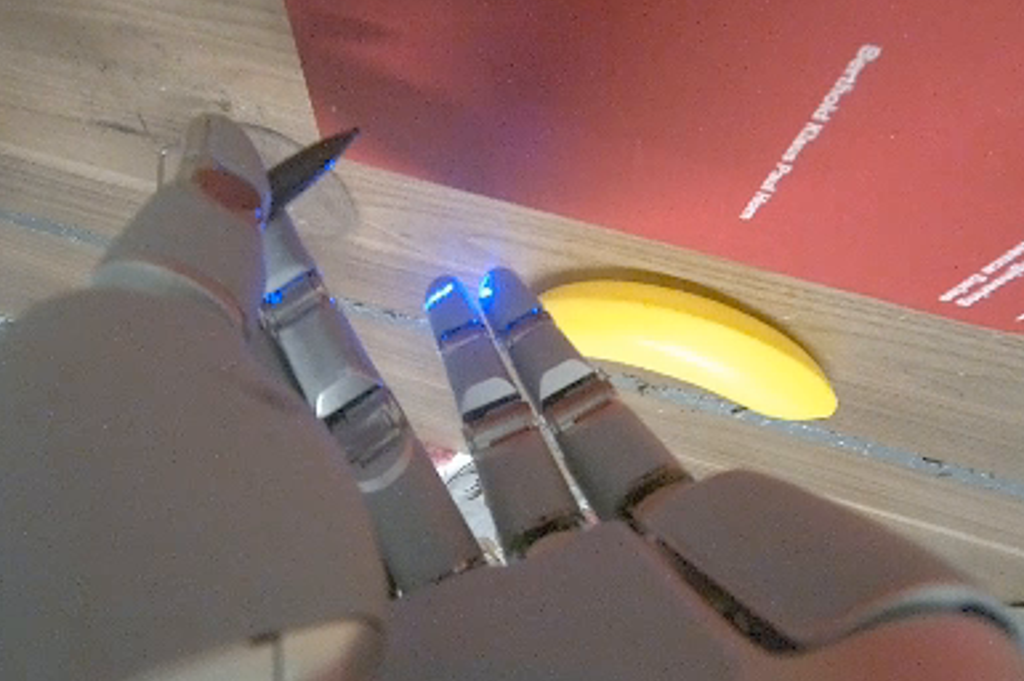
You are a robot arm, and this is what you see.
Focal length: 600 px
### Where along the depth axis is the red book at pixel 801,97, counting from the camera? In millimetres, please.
137

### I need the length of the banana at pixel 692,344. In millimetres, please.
139

